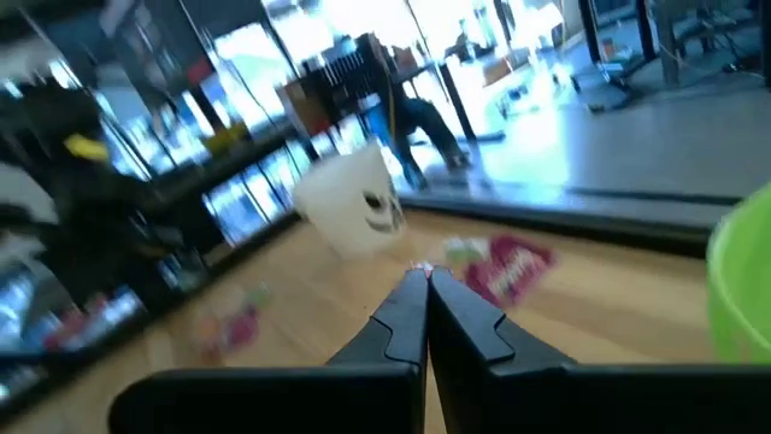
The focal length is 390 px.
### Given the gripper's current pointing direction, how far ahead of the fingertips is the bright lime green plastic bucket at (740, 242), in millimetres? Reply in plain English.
Moving straight along its axis, the tool tip reaches the level of the bright lime green plastic bucket at (740, 242) after 48 mm.

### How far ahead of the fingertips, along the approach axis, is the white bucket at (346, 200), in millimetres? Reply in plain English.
Along the tool axis, the white bucket at (346, 200) sits beyond the tool tip by 373 mm.

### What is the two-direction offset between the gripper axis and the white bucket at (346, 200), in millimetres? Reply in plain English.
The sideways and vertical offset from the gripper's axis to the white bucket at (346, 200) is 66 mm to the left and 97 mm down.

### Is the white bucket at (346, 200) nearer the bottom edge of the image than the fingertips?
No.

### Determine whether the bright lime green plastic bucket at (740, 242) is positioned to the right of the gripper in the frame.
yes

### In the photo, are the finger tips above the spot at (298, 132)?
No.

